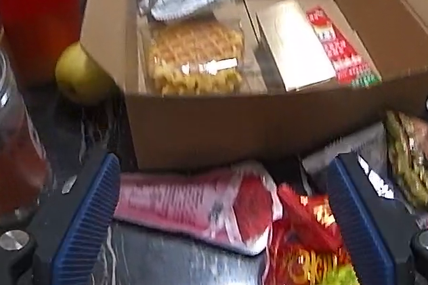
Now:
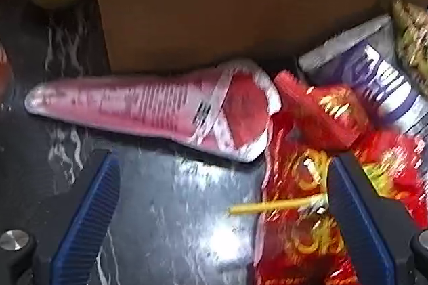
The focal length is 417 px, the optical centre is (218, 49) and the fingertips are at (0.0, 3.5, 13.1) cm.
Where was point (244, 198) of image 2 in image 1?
out of view
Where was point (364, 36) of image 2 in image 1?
[360, 143]
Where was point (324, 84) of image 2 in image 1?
[321, 191]
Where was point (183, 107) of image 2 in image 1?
[199, 206]
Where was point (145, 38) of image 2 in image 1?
[168, 145]
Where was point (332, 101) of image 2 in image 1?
[324, 210]
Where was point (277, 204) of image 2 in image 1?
out of view
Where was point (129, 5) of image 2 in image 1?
[154, 122]
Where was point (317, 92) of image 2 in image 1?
[313, 201]
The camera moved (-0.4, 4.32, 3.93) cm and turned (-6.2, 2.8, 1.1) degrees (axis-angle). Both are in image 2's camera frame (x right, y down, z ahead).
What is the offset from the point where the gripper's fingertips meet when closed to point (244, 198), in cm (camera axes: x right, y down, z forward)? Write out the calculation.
In image 1: out of view, so can't triangulate
Estimated depth ≈ 21.3 cm
Right of the camera ≈ 1.4 cm
Down from the camera ≈ 8.0 cm
Offset = (right, down, depth) - fingertips = (1.4, 8.0, 21.3) - (0.0, 3.5, 13.1) = (1.4, 4.5, 8.2) cm
Is that point where the fingertips would close? no
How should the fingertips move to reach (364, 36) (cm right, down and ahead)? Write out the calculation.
In image 1: (360, 143)
Lens distortion: too large to triangulate
Estimated depth ≈ 25.0 cm
Right of the camera ≈ 9.1 cm
Down from the camera ≈ -0.8 cm
Offset = (right, down, depth) - fingertips = (9.1, -0.8, 25.0) - (0.0, 3.5, 13.1) = (9.1, -4.3, 11.9) cm
Is that point where the fingertips would close? no
